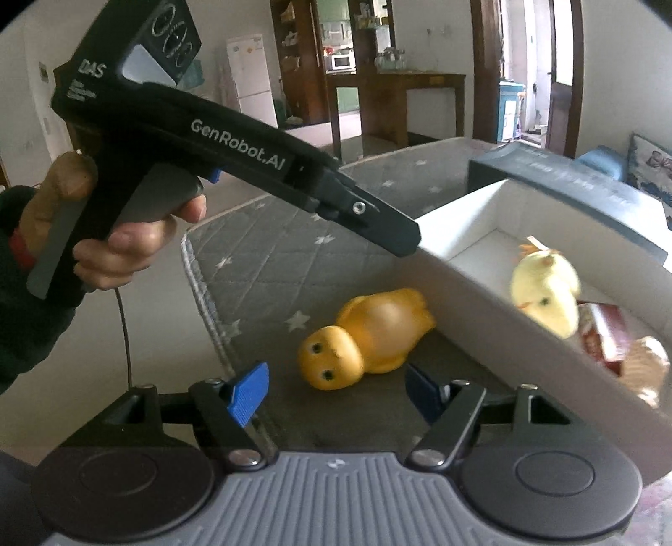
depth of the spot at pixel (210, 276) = 32.2 cm
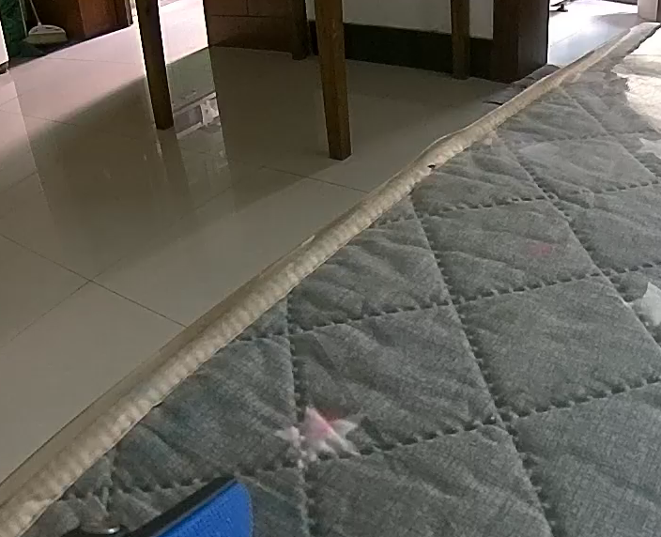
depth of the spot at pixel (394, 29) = 271.5 cm
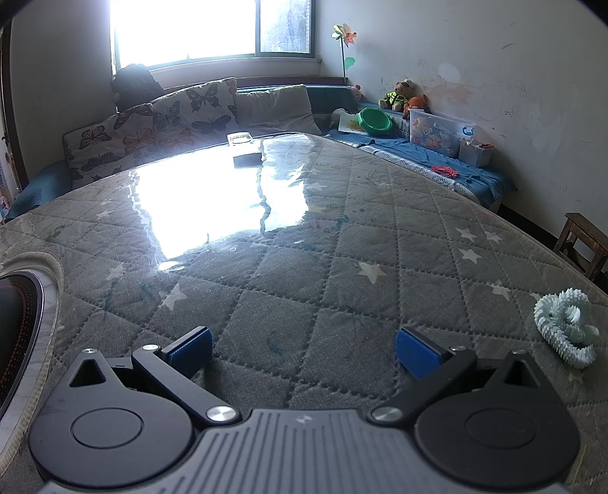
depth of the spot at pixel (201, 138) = 162.9 cm
